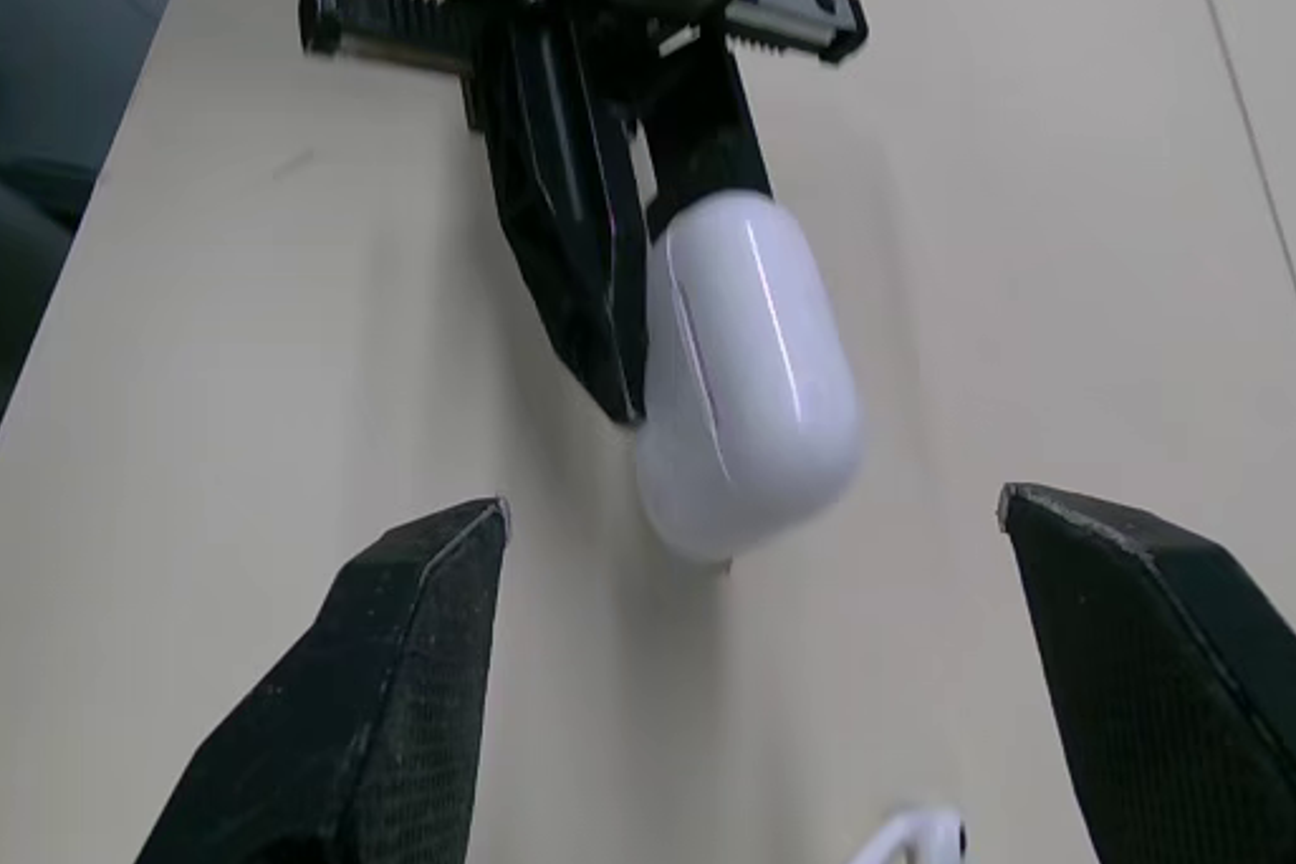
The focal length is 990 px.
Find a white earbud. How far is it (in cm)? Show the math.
Location: (925, 832)
Opposite edges: (855, 857), (966, 846)
Span in the image = sqrt((966 - 855)**2 + (857 - 846)**2) = 112 px
Actual span ~ 2.7 cm
Depth = focal length * actual span / span in the image = 990 * 2.7 / 112 = 23.9 cm
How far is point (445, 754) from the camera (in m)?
0.076
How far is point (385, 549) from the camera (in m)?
0.084
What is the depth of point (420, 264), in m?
0.259
